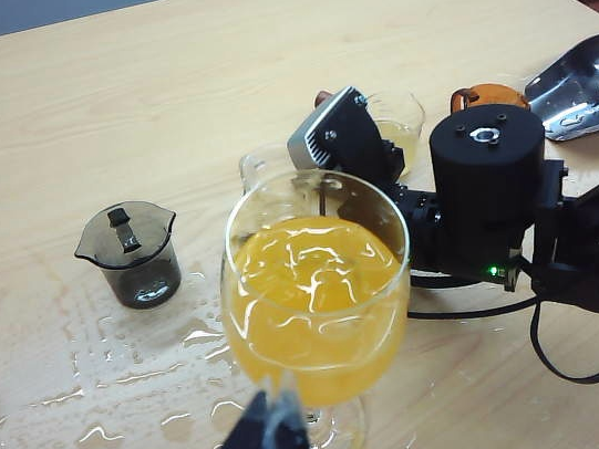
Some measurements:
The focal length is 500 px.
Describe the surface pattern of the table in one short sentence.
The table has a pale wood-grain pattern.
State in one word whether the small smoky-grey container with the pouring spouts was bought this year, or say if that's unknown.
Unknown
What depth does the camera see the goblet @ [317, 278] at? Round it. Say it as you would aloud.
twenty centimetres
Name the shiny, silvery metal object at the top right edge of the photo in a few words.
A metal scoop
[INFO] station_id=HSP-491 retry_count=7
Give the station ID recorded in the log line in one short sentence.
The station ID is HSP-491.
